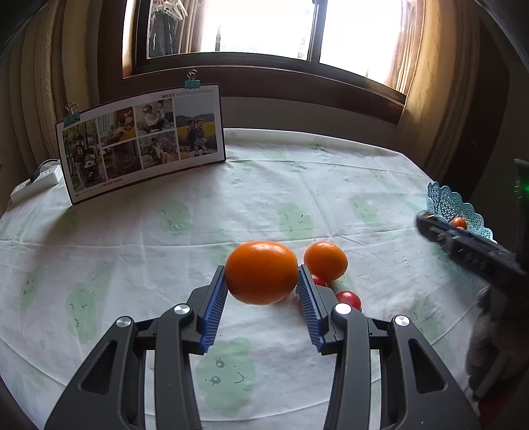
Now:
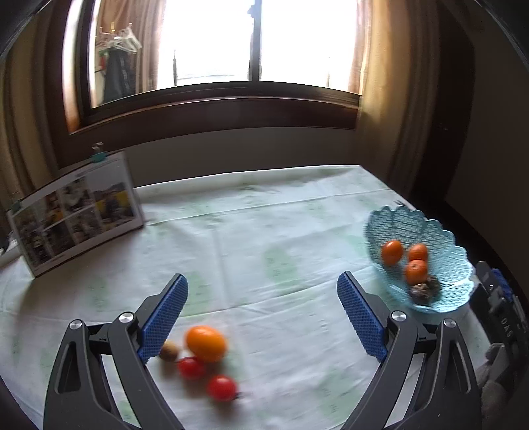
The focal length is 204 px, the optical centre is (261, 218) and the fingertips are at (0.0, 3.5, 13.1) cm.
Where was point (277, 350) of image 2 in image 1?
[376, 275]
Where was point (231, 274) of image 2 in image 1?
[326, 210]
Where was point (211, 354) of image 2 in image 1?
[336, 268]
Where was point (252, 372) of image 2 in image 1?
[361, 294]
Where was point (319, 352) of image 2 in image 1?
[406, 281]
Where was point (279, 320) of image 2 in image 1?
[373, 251]
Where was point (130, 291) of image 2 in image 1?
[221, 215]
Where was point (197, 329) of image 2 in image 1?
[322, 243]
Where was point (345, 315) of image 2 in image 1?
[419, 256]
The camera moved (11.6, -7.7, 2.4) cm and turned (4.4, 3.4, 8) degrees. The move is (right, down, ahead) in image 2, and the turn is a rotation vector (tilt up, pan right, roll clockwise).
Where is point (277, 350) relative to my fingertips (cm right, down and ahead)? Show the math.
Same point in image 1: (376, 275)
Lens distortion: too large to triangulate
Estimated depth ≈ 18.3 cm
Right of the camera ≈ 1.6 cm
Down from the camera ≈ 13.9 cm
Offset = (right, down, depth) − fingertips = (1.6, 13.9, 18.3) − (0.0, 3.5, 13.1) = (1.6, 10.4, 5.2) cm
If I closed now, would that point be between the fingertips? no
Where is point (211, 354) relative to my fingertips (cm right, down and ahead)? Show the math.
Same point in image 1: (336, 268)
Lens distortion: too large to triangulate
Estimated depth ≈ 15.5 cm
Right of the camera ≈ -4.7 cm
Down from the camera ≈ 12.7 cm
Offset = (right, down, depth) − fingertips = (-4.7, 12.7, 15.5) − (0.0, 3.5, 13.1) = (-4.7, 9.2, 2.4) cm
If I closed now, would that point be between the fingertips? no
